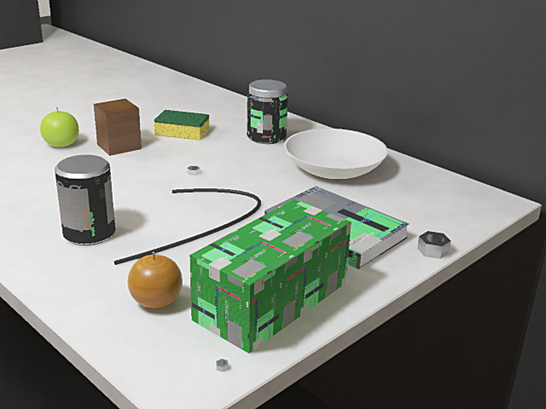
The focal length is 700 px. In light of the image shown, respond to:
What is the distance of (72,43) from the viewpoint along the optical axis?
1936 mm

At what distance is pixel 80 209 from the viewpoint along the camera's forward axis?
94.1 centimetres

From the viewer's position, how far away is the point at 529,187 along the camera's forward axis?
1.160 meters

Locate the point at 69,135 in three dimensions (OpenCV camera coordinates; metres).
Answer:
(-0.367, -0.125, 1.253)

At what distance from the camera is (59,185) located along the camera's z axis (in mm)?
937

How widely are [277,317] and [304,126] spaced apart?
0.678 m

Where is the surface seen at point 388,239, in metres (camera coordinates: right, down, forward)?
(0.162, 0.050, 0.979)

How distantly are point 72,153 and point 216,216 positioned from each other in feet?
1.165

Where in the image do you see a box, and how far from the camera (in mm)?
(268, 273), 755 mm

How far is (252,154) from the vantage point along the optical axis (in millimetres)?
1275

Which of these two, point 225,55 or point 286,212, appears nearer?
point 286,212

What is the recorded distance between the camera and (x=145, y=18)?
1.789m

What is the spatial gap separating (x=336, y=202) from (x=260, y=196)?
133 mm

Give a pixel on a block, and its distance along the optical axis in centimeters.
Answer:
(118,126), 123.5 centimeters

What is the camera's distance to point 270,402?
68.36 inches

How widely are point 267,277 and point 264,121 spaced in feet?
1.929

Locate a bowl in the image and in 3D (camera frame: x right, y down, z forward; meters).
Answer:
(335, 152), at (0.114, -0.094, 1.273)

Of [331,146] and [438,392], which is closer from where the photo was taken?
[331,146]

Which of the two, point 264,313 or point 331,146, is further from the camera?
point 331,146

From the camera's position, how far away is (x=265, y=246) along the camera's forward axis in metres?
0.804
